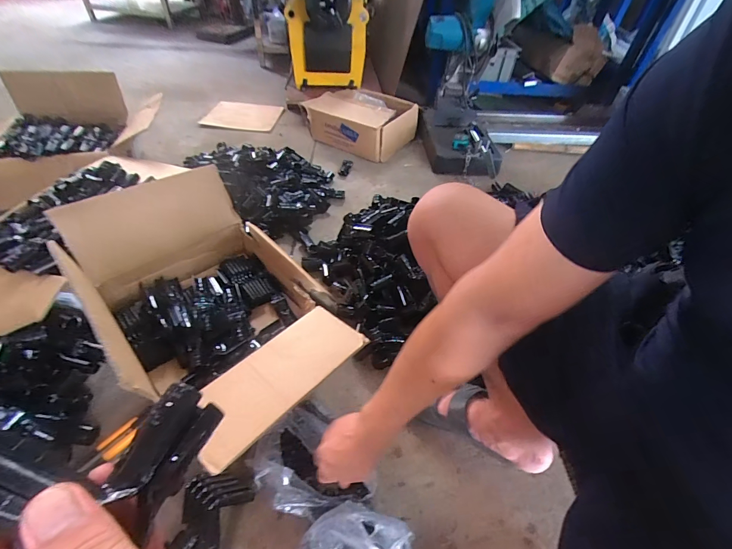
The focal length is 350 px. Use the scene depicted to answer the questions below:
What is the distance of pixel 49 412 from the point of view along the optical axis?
2.029ft

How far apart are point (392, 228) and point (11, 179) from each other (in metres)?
1.206

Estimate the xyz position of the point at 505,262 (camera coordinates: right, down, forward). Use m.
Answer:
(0.135, -0.012, 0.339)

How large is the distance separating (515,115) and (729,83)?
1744 mm

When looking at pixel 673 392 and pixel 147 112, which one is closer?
pixel 673 392

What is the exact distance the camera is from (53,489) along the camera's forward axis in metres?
0.146

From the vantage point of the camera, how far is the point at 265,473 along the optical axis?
1.833ft

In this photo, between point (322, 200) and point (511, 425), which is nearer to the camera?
point (511, 425)

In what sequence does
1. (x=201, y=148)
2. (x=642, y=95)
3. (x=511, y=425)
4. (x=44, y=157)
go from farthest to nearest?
1. (x=201, y=148)
2. (x=44, y=157)
3. (x=511, y=425)
4. (x=642, y=95)

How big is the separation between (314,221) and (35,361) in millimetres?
691

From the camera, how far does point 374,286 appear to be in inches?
30.62

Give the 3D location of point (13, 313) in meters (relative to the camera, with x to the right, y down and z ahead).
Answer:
(-0.675, 0.073, 0.682)

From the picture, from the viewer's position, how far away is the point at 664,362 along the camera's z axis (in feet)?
1.100

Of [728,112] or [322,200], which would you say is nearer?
[728,112]

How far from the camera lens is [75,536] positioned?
0.459ft

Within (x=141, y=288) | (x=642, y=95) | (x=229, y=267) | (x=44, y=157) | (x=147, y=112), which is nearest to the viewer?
(x=642, y=95)

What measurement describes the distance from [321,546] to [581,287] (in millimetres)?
481

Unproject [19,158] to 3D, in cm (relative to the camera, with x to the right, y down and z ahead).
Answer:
(-107.8, -36.3, 109.8)

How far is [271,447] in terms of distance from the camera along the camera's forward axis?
0.596m

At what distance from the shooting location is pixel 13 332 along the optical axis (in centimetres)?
64.0

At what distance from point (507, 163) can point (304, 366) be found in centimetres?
125.2

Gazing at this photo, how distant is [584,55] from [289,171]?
1.695 metres

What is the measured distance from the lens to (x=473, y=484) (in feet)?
1.996
